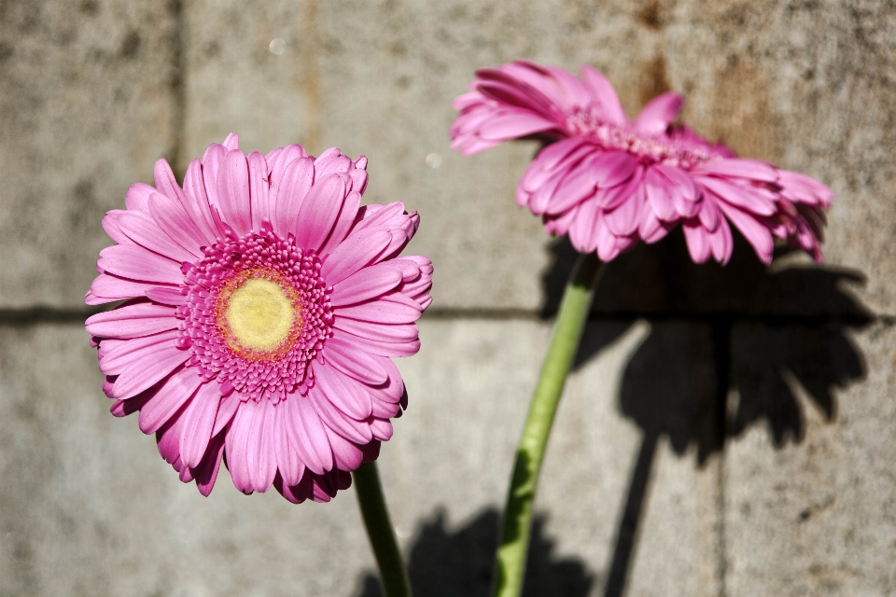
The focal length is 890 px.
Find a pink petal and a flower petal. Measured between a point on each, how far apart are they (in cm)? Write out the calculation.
Pink petal: pixel (262, 448), depth ≈ 25.7 cm
Flower petal: pixel (199, 424), depth ≈ 25.9 cm
Difference across the image ≈ 2.0 cm
Depth difference = 25.9 - 25.7 = 0.2 cm
Distance = √(difference across the image² + depth difference²) = √(2.0² + 0.2²) = 2.0 cm
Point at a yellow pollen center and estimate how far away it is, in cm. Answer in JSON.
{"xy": [259, 314], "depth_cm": 27.6}
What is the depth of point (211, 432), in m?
0.260
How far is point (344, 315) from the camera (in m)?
0.260
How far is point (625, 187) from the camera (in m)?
0.301
